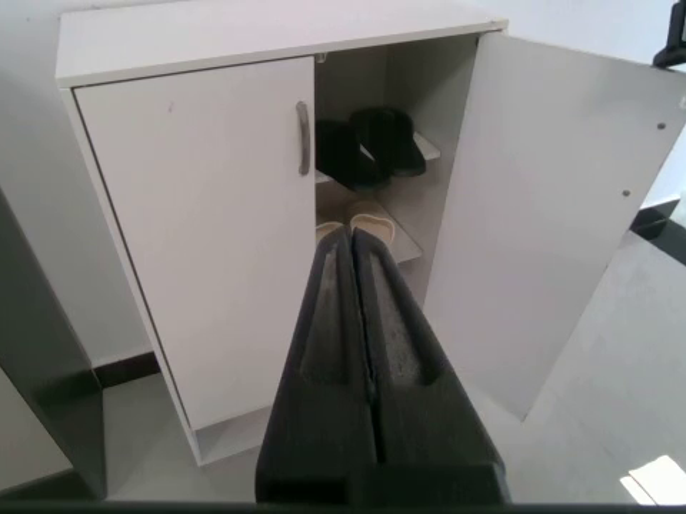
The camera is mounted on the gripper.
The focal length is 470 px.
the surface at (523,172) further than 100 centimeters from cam No
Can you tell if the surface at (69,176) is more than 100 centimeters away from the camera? No
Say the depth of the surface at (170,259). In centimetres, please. 51.7 centimeters
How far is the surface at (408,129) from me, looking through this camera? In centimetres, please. 68.2 centimeters
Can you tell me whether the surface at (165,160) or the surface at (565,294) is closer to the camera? The surface at (165,160)
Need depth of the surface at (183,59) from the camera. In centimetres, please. 41.3 centimeters
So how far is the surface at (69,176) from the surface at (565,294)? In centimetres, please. 69.4 centimeters
